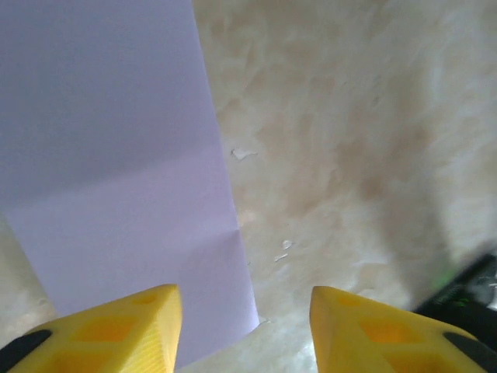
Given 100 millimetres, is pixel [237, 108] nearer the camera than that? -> no
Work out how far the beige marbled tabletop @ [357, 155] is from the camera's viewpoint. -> 224 millimetres
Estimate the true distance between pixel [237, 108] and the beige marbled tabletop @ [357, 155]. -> 104 millimetres
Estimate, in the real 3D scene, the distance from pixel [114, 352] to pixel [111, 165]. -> 105 millimetres
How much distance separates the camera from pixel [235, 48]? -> 163 millimetres
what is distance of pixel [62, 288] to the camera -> 147 millimetres
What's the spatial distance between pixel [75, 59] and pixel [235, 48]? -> 78 millimetres
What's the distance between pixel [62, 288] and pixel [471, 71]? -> 352 millimetres
